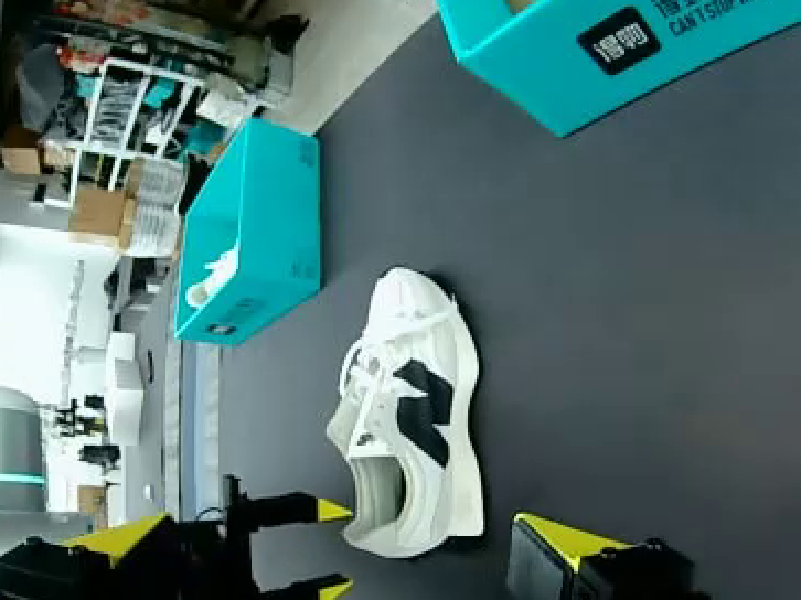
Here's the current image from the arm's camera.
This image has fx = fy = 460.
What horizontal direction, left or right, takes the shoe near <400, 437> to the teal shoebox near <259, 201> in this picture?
left
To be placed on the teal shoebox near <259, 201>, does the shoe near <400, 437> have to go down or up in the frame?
up
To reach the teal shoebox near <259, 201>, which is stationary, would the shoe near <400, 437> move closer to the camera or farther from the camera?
farther
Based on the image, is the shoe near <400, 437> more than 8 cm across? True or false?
true
